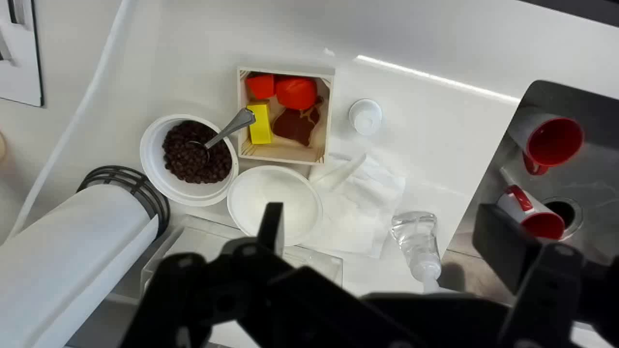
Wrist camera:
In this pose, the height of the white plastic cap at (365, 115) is 3.7 cm.
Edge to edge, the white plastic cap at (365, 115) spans 5.0 cm.
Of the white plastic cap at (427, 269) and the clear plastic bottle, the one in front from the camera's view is the white plastic cap.
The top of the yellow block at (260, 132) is 3.5 cm above the countertop.
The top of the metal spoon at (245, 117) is 5.7 cm above the countertop.
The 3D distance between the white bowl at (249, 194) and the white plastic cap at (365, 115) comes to 22.0 cm.
